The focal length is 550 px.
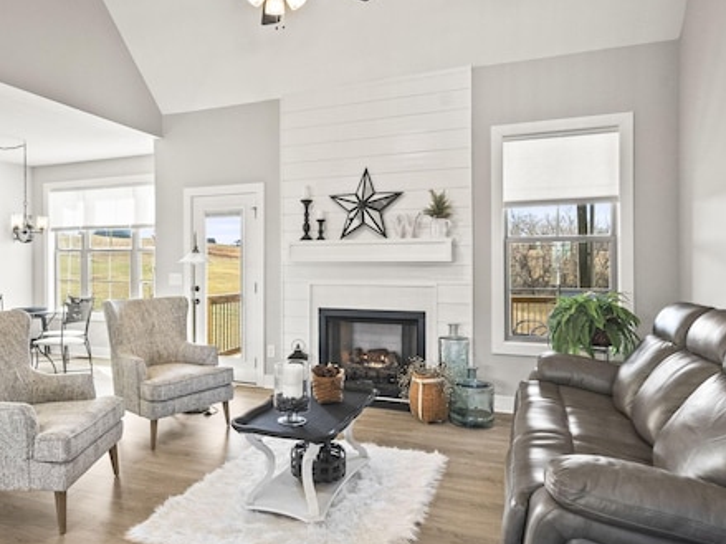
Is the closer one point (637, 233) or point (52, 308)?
point (637, 233)

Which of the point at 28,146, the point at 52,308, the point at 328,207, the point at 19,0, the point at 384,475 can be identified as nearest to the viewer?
the point at 384,475

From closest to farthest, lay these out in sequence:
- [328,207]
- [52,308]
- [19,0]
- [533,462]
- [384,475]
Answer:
[533,462] → [384,475] → [19,0] → [328,207] → [52,308]

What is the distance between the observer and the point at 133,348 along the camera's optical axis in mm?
4014

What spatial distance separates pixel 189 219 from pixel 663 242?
169 inches

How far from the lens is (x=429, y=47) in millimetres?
4704

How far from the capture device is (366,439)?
13.1 ft

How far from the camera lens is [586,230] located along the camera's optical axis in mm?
4627

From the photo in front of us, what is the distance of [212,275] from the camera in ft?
18.7

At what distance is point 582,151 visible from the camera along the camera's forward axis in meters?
4.56

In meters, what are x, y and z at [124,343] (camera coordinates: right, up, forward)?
(-1.76, -0.53, 3.95)

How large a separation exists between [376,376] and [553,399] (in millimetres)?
2227

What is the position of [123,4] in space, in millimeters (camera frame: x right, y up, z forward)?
(-2175, 2431, 4764)

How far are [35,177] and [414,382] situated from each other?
20.5 feet

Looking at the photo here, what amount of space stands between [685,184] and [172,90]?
181 inches

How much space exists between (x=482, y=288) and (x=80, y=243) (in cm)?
549

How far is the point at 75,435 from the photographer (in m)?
2.52

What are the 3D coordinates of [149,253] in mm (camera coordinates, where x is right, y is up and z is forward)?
(-2761, 234, 6906)

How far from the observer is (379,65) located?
16.1ft

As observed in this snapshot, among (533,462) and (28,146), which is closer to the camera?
(533,462)

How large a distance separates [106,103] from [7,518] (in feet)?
12.2

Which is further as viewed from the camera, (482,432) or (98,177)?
(98,177)

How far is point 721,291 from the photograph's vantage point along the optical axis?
3413mm
